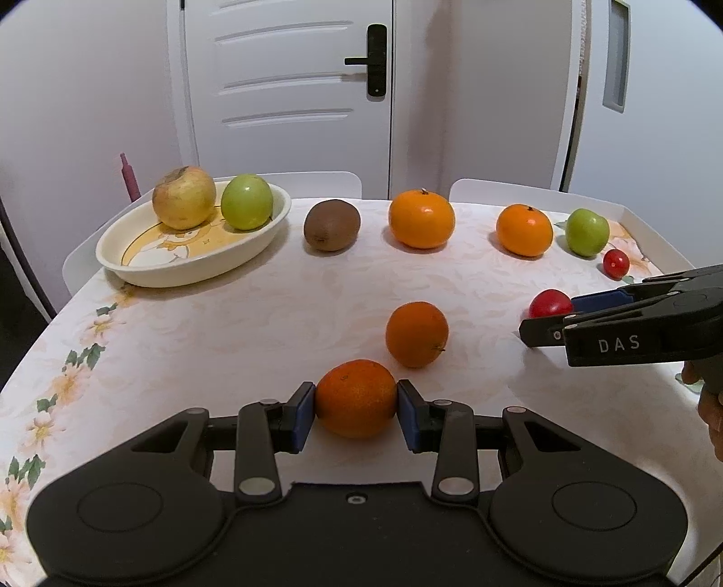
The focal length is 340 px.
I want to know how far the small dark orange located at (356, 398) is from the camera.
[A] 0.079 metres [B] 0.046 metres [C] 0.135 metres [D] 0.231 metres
C

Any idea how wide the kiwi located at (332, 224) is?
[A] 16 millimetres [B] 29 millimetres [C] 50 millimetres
C

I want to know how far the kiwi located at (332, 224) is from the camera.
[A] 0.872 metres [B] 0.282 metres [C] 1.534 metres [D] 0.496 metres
B

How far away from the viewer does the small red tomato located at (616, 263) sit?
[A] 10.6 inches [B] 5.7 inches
A

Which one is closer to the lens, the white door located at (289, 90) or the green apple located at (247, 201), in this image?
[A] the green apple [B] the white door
A

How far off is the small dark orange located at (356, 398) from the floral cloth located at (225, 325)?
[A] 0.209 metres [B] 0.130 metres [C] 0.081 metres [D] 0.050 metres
B

